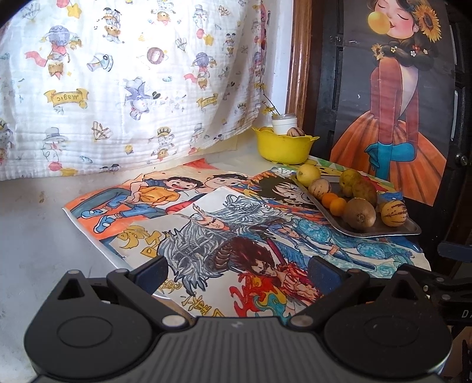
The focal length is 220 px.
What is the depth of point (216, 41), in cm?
39.0
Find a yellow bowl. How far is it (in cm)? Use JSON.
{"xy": [282, 148], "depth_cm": 62.5}
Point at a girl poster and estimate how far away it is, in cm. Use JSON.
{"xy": [395, 118], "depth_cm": 72.9}
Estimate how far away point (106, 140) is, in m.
0.291
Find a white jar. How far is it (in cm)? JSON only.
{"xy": [284, 123], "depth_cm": 61.7}
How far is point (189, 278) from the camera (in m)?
0.178
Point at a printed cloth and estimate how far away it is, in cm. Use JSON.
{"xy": [127, 82], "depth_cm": 28.0}
